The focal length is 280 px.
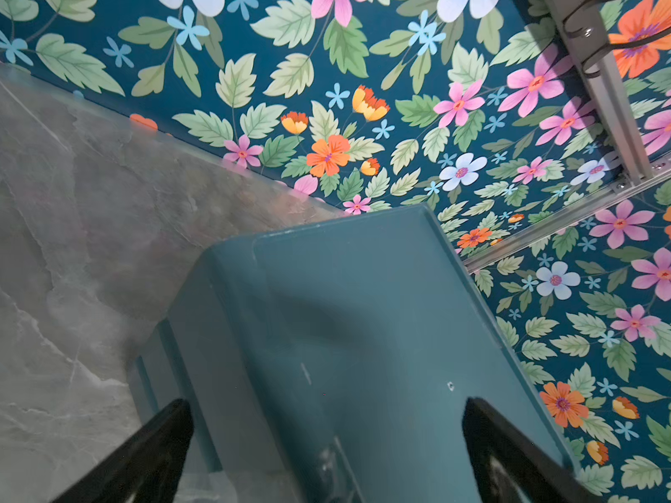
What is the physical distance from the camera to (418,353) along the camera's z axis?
0.141 meters

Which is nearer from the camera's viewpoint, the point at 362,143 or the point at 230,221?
the point at 230,221

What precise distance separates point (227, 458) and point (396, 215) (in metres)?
0.154

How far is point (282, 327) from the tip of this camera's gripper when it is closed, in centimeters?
3.2

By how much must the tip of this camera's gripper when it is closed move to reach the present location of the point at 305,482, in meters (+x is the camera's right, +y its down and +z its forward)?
(-0.008, 0.014, -0.011)

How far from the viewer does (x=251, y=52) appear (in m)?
0.336

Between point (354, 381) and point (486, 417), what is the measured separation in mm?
44

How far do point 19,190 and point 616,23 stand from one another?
69.6cm

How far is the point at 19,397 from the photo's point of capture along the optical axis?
0.197 meters

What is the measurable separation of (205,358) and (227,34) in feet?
1.137

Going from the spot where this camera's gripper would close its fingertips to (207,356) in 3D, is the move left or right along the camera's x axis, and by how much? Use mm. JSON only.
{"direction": "left", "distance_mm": 51}

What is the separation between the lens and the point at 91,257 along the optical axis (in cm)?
26.3

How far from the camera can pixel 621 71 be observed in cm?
41.6

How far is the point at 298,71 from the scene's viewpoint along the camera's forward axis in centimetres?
36.1

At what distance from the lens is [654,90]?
1.485 ft

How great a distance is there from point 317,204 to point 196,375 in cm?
42.0

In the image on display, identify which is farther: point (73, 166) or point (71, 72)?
point (71, 72)

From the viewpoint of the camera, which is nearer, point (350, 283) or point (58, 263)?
point (350, 283)

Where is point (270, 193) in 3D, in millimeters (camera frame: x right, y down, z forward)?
(-106, -88, 455)

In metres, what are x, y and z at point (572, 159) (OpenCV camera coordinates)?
(0.475, -0.173, 0.565)

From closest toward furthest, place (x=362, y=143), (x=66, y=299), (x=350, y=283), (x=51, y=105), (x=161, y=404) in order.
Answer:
(x=350, y=283), (x=161, y=404), (x=66, y=299), (x=51, y=105), (x=362, y=143)

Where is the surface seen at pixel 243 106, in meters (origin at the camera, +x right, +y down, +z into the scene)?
(-0.126, -0.186, 0.384)

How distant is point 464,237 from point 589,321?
0.322 metres

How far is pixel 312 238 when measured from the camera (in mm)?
124

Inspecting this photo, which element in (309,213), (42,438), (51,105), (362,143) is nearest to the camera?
(42,438)

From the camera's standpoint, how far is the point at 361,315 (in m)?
0.126

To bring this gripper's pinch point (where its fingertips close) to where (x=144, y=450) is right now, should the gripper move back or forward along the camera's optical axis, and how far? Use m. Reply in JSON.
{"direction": "back", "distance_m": 0.025}
